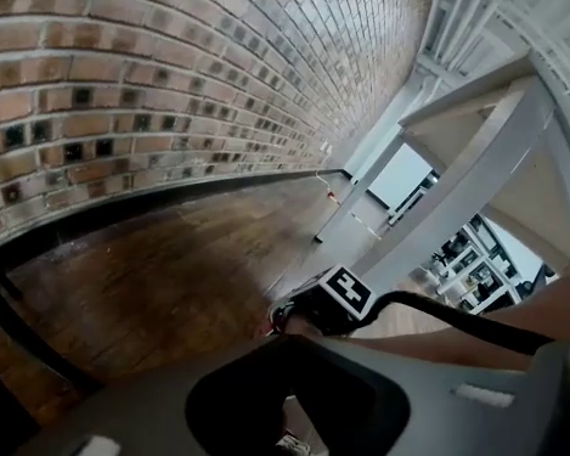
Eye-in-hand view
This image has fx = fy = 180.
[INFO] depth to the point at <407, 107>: 9.2 ft
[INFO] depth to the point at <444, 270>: 8.3 ft
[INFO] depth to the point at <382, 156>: 2.7 ft
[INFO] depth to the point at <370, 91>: 5.3 ft
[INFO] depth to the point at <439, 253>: 9.7 ft
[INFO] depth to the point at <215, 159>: 2.4 ft
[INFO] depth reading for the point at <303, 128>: 3.8 ft
